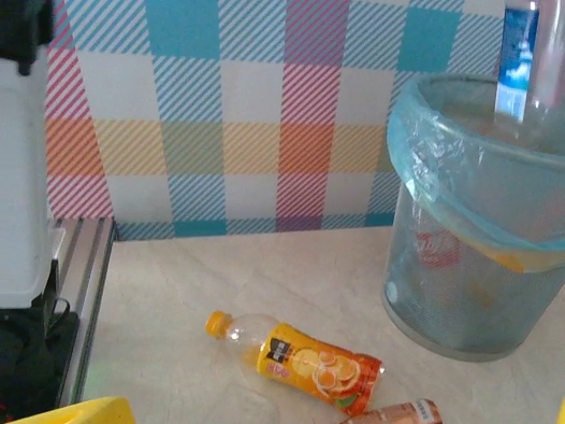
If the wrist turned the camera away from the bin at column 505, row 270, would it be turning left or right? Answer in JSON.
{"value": "left"}
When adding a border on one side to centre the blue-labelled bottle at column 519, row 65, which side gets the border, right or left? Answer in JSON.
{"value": "right"}
